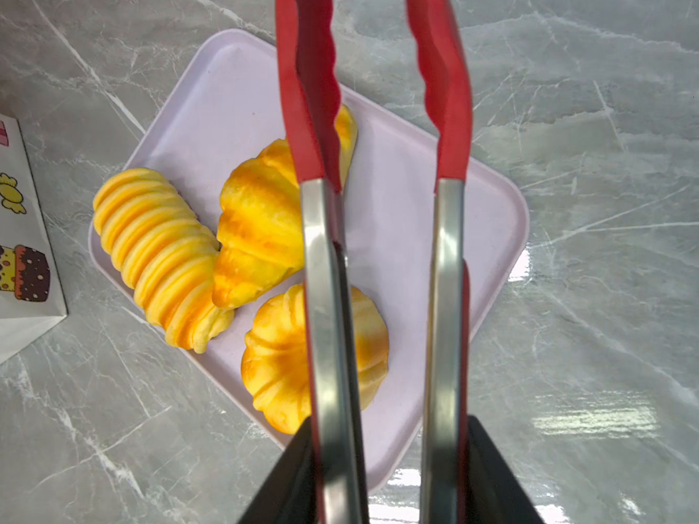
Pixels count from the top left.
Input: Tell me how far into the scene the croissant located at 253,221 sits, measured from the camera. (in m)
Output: 0.222 m.
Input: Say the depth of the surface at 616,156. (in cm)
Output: 20.7 cm.
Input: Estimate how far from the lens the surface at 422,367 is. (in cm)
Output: 23.4 cm.
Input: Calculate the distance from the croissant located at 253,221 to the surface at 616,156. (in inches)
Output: 9.3 in.
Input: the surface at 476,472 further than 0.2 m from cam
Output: No.
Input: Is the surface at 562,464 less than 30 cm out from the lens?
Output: Yes.
